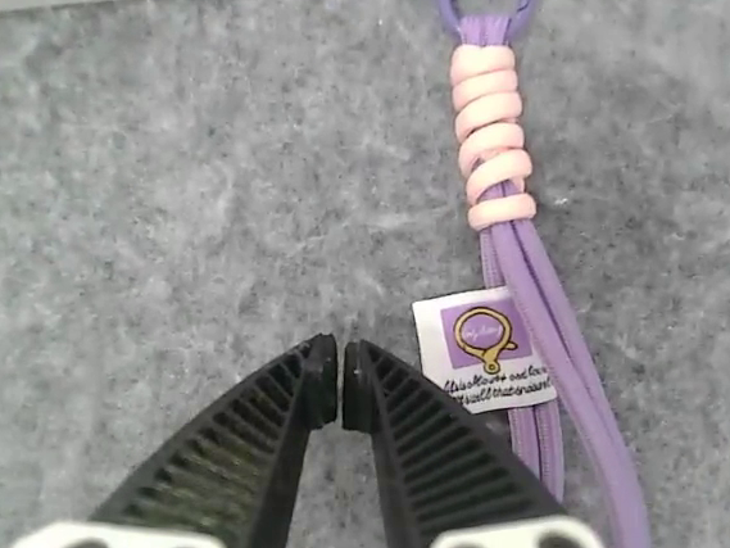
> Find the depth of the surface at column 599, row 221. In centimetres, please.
Around 14.6 cm.
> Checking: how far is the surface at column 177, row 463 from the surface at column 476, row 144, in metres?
Around 0.094 m.
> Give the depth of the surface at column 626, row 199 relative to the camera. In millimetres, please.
Around 147 mm.
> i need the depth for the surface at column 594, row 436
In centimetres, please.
Around 12.4 cm.
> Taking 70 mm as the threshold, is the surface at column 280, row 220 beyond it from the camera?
Yes.
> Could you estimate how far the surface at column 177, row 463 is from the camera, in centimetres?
Around 9.0 cm.
